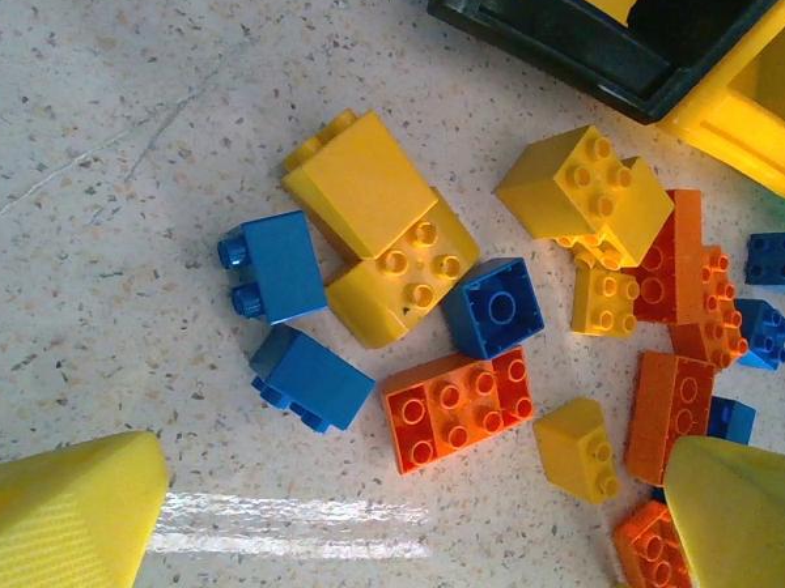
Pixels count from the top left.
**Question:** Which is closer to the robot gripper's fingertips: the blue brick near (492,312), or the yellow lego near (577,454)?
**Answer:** The blue brick

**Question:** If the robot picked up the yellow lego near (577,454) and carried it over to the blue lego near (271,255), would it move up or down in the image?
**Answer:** Up

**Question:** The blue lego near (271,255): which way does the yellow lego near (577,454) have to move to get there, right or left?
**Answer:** Left

